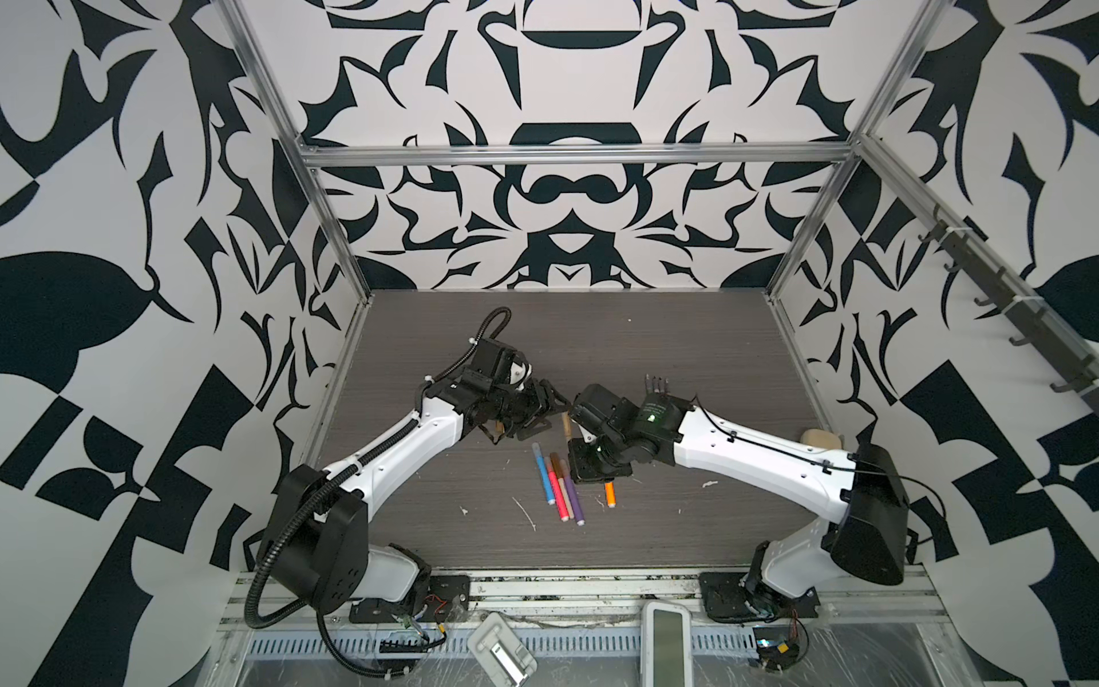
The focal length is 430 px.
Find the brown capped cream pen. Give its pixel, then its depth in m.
(555, 458), 0.916 m
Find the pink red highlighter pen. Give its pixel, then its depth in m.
(561, 504), 0.848 m
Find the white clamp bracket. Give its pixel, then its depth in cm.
(493, 641), 69.2 cm
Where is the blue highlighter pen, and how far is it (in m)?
(550, 498), 0.857 m
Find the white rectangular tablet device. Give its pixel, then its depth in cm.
(666, 632), 68.2 cm
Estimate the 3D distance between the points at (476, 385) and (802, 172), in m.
0.90
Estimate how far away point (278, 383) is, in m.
0.90
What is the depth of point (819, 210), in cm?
104.7
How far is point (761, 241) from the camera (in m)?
1.15
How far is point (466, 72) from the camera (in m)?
0.84
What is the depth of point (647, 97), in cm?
87.3
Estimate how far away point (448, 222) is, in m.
1.11
